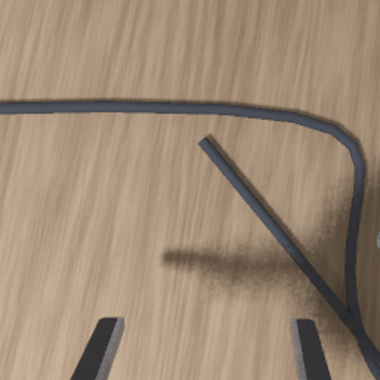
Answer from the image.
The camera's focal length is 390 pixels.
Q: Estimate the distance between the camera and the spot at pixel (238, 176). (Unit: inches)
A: 7.6
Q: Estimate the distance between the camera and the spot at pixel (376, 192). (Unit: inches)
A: 7.7
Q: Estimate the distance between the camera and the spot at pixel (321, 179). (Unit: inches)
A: 7.7
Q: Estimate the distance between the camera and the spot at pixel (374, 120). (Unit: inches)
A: 7.8
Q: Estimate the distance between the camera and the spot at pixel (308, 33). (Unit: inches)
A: 7.9
